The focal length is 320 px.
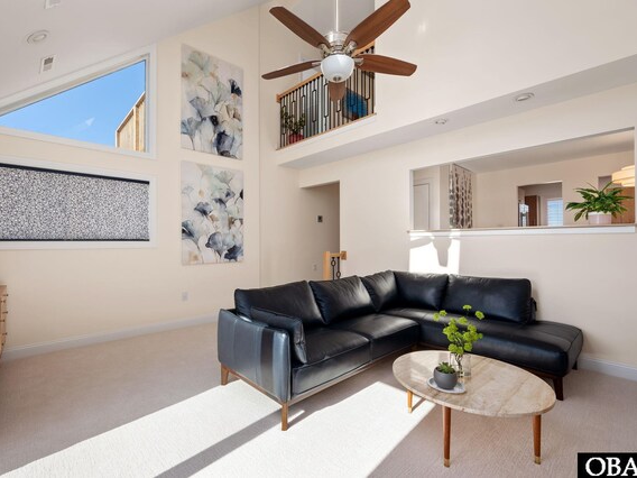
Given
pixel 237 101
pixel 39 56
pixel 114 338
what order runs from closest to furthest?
pixel 39 56, pixel 114 338, pixel 237 101

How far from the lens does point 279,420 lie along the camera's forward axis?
2.21m

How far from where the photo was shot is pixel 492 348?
9.27 ft

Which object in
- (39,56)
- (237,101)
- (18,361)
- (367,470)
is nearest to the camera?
(367,470)

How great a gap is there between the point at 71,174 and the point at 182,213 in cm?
140

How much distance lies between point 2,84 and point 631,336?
6110 mm

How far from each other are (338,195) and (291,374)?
523cm

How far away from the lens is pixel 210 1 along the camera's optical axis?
368 centimetres

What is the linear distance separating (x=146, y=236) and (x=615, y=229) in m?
5.23

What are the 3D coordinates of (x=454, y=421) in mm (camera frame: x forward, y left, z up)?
(2251, -924, -1244)

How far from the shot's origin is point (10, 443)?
187 cm

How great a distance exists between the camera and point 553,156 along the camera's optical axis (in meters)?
5.38

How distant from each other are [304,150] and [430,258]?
256 cm

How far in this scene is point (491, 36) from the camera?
3.24 m

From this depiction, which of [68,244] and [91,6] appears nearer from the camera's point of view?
[91,6]

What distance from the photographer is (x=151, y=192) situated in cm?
433

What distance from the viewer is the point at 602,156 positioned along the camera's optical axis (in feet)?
18.6

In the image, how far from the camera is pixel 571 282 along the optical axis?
11.1 feet

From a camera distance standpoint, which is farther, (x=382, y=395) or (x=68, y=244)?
(x=68, y=244)

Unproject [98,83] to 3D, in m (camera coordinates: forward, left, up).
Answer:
(3.98, 2.82, 1.98)

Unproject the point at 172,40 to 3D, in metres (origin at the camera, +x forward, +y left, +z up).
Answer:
(4.53, 2.11, 2.84)

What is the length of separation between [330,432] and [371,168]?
3854mm

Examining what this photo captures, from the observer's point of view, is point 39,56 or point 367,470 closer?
point 367,470
